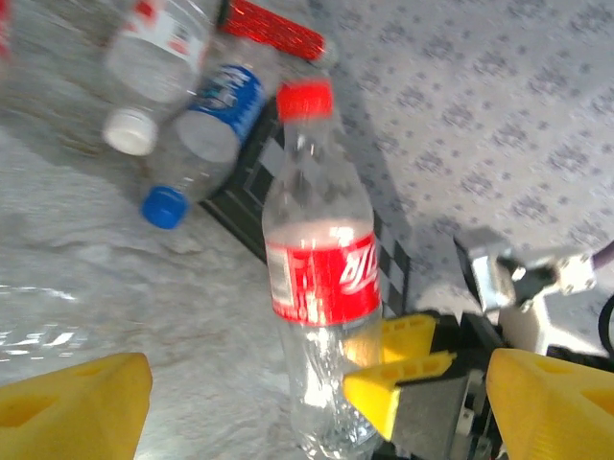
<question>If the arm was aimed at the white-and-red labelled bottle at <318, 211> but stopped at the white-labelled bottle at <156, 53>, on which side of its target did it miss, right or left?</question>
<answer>left</answer>
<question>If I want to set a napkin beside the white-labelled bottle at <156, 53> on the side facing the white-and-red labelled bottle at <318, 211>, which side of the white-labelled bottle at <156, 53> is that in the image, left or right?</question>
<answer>right</answer>
